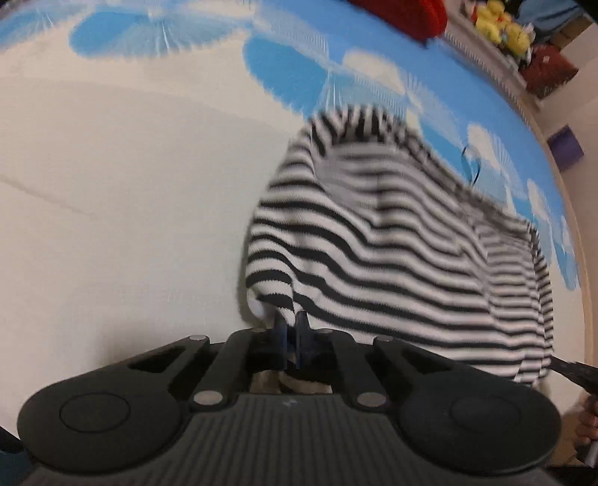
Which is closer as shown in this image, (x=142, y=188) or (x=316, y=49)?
(x=142, y=188)

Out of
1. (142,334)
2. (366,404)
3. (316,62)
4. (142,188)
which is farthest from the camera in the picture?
(316,62)

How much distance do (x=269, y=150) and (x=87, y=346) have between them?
9.40 inches

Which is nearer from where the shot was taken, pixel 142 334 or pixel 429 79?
pixel 142 334

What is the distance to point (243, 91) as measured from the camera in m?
0.280

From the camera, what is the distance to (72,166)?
186 mm

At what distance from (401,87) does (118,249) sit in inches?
20.21

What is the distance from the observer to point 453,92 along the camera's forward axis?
537 millimetres

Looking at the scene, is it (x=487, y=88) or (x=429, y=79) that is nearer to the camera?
(x=429, y=79)

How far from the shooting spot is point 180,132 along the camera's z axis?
23.5 cm

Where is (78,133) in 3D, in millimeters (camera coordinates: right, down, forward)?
(-212, -114, 196)

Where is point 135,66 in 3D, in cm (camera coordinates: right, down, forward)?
(-19.1, -22.0, 24.2)

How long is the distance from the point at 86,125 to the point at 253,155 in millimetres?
181

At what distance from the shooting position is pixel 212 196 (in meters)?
0.227

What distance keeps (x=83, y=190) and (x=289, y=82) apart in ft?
0.898

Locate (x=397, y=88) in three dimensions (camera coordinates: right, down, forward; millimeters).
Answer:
(192, -288, 416)

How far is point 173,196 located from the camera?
0.214 m

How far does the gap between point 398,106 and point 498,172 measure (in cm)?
29.8

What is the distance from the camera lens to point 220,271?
8.23 inches

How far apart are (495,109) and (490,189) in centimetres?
54.2

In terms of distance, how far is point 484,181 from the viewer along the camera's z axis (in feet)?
1.390

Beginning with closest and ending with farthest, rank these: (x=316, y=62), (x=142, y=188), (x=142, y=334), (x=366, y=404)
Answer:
(x=366, y=404) < (x=142, y=334) < (x=142, y=188) < (x=316, y=62)

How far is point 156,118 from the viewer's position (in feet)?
0.757
